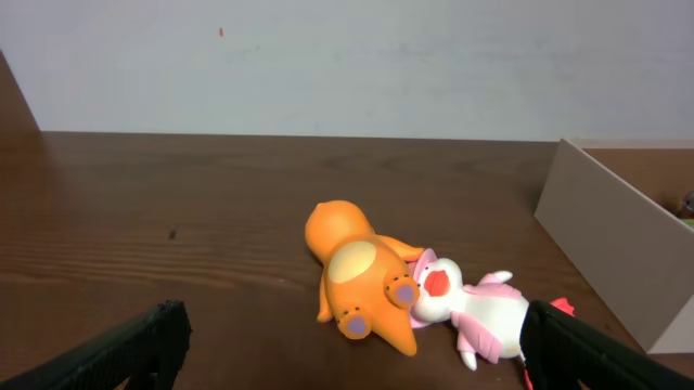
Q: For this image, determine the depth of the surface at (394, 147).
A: 58.0 centimetres
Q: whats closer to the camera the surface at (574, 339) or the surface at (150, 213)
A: the surface at (574, 339)
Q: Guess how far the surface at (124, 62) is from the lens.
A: 55.2 centimetres
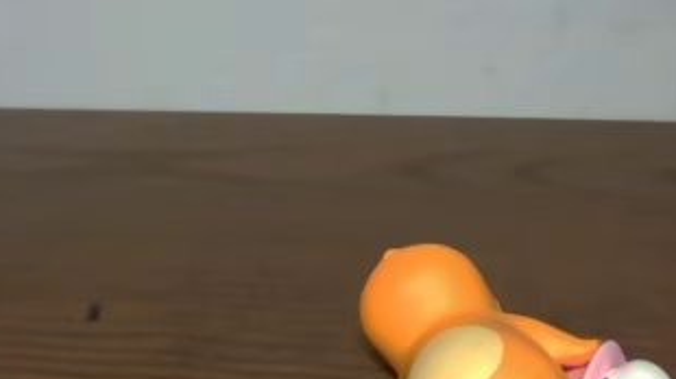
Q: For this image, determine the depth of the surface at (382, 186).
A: 51.0 centimetres
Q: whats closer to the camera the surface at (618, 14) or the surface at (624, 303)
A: the surface at (624, 303)
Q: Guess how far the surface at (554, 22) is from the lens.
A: 55.9 centimetres
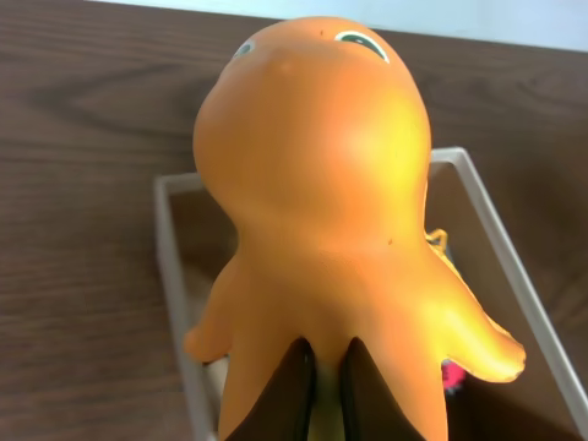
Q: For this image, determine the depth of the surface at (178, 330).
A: 24.1 centimetres
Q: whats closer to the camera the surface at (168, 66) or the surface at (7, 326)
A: the surface at (7, 326)
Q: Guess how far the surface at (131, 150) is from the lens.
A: 29.5 centimetres
